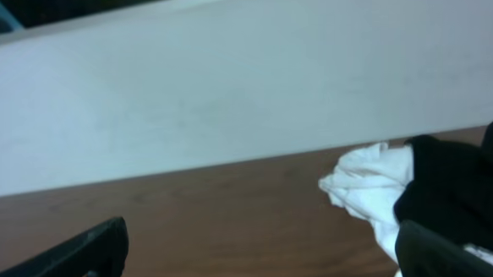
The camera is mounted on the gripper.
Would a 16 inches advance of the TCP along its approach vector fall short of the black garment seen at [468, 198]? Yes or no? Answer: No
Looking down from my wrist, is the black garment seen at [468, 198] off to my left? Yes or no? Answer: No
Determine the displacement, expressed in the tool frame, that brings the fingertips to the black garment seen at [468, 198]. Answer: 9.6 inches right, then 4.9 inches down, then 7.7 inches forward
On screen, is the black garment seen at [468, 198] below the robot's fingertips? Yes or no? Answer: No
